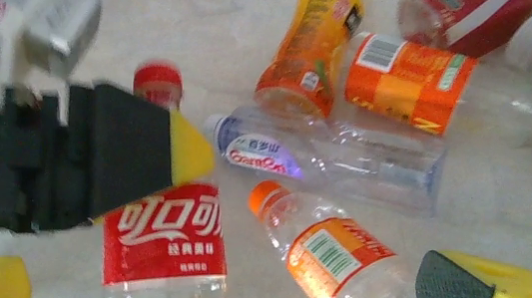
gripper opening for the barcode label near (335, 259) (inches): 0.6
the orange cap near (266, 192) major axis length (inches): 1.2
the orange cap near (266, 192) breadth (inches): 0.8
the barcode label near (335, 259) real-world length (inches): 1.2
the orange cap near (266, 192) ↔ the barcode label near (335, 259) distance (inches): 3.3
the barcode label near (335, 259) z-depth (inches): 8.5
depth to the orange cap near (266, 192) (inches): 11.5
